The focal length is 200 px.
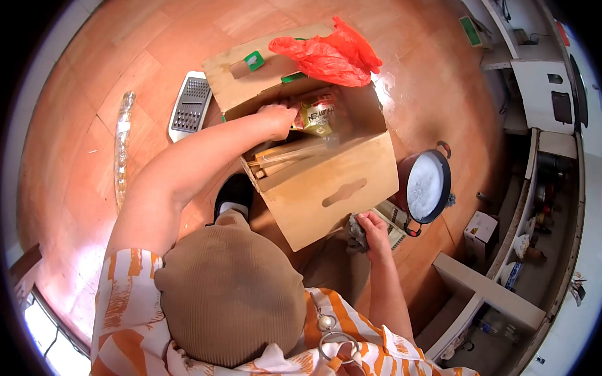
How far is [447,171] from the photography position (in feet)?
1.94

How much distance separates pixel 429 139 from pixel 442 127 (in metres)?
0.11

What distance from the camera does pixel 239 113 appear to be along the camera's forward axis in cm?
35.7

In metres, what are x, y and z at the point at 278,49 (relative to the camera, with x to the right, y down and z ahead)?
(-0.041, -0.237, 0.283)

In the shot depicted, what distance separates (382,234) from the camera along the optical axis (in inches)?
15.05

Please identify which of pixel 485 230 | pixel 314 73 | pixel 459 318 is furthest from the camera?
pixel 485 230

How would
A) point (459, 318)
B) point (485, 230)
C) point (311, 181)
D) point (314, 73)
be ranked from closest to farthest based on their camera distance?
point (314, 73)
point (311, 181)
point (459, 318)
point (485, 230)

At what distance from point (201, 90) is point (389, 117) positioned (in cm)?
56.7

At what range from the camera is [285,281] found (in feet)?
0.48

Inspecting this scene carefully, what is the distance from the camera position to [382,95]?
572 millimetres

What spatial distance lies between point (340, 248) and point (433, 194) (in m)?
0.43

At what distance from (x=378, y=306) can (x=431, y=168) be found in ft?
1.62

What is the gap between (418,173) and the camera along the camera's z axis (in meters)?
0.57

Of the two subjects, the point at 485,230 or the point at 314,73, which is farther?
the point at 485,230

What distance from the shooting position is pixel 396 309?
311mm

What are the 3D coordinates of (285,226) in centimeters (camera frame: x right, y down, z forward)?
(-3.1, 7.5, 39.6)

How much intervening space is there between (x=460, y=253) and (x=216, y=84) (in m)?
1.33

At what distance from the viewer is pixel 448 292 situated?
33.64 inches

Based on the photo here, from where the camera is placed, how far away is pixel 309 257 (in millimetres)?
550

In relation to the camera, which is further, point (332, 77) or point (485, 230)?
point (485, 230)

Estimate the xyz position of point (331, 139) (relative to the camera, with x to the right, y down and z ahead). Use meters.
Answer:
(0.073, -0.120, 0.485)

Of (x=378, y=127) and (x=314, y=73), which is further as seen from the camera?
(x=378, y=127)

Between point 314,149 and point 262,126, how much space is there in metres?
0.20
